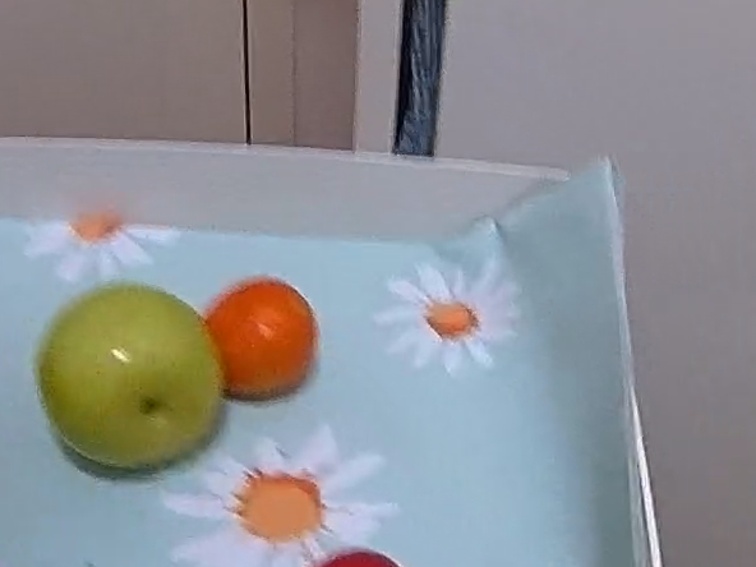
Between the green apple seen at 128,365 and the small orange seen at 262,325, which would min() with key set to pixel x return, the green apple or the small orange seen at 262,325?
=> The green apple.
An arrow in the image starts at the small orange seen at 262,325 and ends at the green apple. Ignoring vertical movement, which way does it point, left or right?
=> Left.
